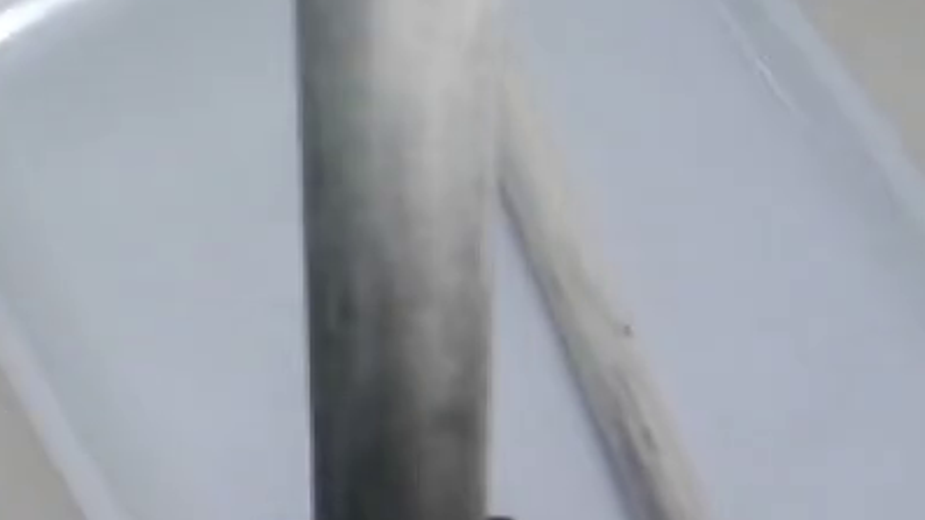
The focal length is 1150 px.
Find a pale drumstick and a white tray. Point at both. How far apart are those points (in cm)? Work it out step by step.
Pale drumstick: at (651, 469), depth ≈ 24.9 cm
White tray: at (87, 108), depth ≈ 26.9 cm
Gap in the image plane ≈ 15.1 cm
Depth gap = 26.9 - 24.9 = 2.0 cm
Distance = √(gap in the image plane² + depth gap²) = √(15.1² + 2.0²) = 15.2 cm
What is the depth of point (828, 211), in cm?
27.1
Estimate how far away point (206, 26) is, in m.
0.273
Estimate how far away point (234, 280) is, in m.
0.263
